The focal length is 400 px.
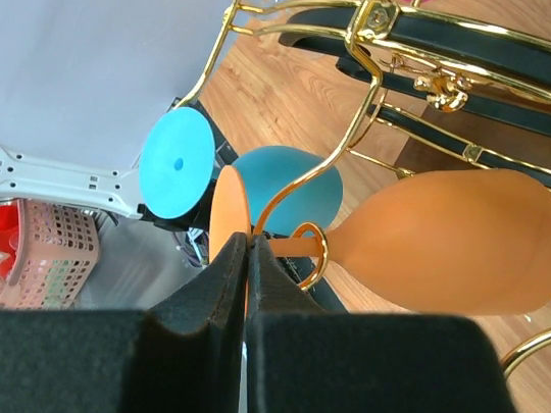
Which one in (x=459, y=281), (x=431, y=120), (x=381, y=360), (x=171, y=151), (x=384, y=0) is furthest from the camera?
(x=431, y=120)

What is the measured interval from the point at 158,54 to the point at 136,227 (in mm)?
346

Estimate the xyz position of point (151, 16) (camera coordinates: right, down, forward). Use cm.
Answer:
(-21.8, -33.4, 67.8)

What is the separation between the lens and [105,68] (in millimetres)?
701

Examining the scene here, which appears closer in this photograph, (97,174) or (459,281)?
(459,281)

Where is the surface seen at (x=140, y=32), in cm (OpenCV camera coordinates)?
(-24.1, -31.0, 68.7)

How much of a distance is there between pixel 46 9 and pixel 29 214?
400mm

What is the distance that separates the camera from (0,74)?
62.8cm

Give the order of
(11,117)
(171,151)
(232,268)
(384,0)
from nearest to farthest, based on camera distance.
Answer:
(232,268), (384,0), (171,151), (11,117)

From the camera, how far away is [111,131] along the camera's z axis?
79.0 centimetres

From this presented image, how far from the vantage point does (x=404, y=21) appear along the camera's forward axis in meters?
0.151

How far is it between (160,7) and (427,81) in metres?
0.616

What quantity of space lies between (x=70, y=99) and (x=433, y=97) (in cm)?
68.8

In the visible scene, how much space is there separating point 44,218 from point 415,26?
857 millimetres

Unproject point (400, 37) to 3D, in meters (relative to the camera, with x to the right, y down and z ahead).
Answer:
(0.048, -0.066, 0.152)

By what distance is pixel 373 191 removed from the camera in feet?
1.550

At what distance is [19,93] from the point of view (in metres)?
0.660

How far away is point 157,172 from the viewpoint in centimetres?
27.4

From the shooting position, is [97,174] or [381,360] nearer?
[381,360]

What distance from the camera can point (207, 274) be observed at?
0.102m

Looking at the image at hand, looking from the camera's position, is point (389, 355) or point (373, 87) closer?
point (389, 355)

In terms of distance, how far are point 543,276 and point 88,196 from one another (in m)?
0.465

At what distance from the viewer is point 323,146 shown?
1.751 ft
